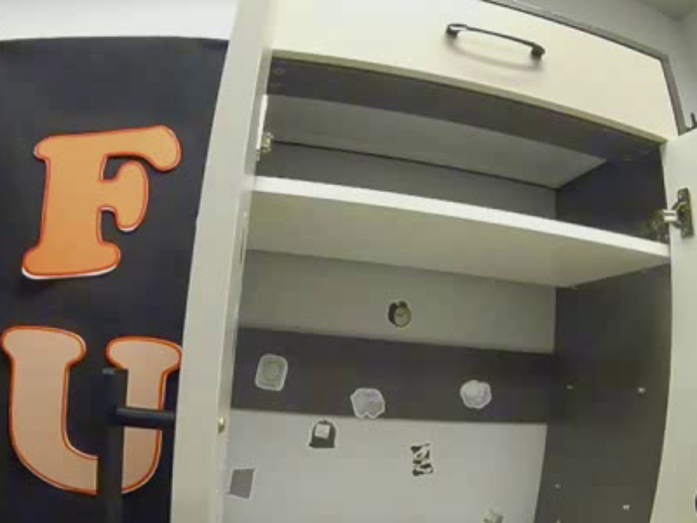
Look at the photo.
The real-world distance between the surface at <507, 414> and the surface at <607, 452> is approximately 5.5cm.
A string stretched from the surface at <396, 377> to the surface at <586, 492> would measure 9.6cm.
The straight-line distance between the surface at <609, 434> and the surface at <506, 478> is 6.0cm.
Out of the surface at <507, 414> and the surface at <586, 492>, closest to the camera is the surface at <586, 492>.
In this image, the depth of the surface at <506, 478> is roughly 22.3cm.
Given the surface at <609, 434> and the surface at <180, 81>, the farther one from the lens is the surface at <180, 81>.
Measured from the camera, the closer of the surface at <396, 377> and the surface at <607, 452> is the surface at <607, 452>.
